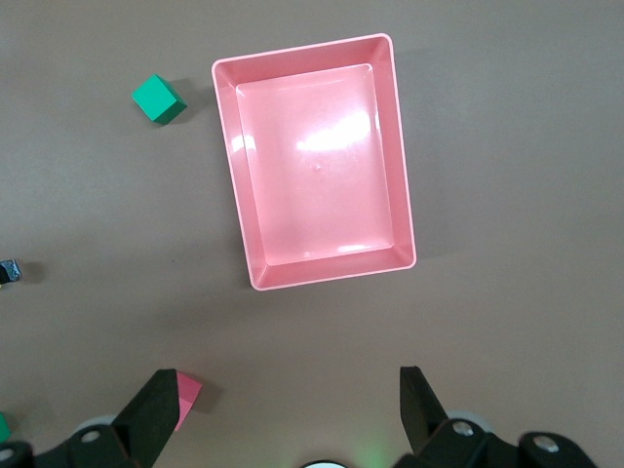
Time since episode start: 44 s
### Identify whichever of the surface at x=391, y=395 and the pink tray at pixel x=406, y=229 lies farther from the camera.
the surface at x=391, y=395

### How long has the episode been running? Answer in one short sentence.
The episode has been running for 44 seconds.

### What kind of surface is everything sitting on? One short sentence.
Everything is on a plain, smooth grey surface.

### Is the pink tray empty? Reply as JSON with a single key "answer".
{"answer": "yes"}

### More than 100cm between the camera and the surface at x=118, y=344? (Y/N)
N

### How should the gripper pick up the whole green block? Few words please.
Grasp it across two opposite faces.

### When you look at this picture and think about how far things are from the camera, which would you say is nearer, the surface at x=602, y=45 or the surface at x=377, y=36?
the surface at x=377, y=36

